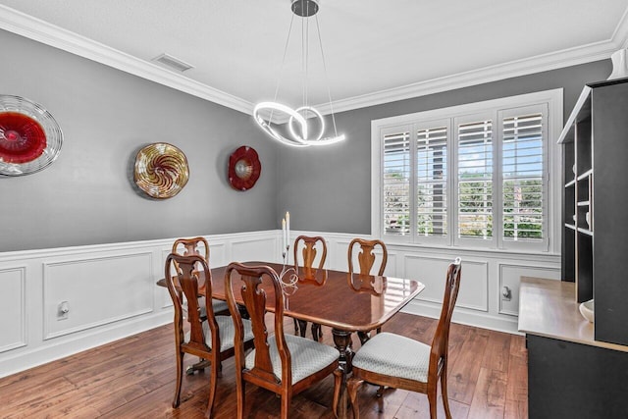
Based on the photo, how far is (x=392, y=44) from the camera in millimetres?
2916

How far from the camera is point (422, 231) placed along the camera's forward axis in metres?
3.88

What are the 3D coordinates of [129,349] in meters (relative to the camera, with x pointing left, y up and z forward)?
(1.68, -1.27, 2.96)

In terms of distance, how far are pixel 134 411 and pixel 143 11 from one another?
2.79 meters

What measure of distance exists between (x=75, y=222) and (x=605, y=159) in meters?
3.80

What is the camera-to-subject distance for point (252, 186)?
4664mm

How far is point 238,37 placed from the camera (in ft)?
9.18

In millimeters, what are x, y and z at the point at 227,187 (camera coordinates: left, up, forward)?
(1159, 288, 4352)

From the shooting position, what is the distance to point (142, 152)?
334 centimetres

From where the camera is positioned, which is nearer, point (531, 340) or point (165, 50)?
point (531, 340)

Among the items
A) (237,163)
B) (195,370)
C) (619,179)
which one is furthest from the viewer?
(237,163)

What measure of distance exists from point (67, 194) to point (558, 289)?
13.7 ft

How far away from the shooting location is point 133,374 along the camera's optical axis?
2.52 m

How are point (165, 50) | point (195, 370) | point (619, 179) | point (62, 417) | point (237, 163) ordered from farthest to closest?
point (237, 163) → point (165, 50) → point (195, 370) → point (62, 417) → point (619, 179)

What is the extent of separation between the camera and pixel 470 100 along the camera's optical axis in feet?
11.8

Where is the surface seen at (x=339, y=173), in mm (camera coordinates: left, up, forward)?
(-349, 507, 4555)

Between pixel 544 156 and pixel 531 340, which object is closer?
pixel 531 340

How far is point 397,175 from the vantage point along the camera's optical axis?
4047 millimetres

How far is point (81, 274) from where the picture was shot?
293cm

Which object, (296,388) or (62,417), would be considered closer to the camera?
(296,388)

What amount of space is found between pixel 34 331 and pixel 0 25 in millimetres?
2400

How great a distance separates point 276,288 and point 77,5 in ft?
8.43

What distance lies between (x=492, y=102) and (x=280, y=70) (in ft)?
7.44
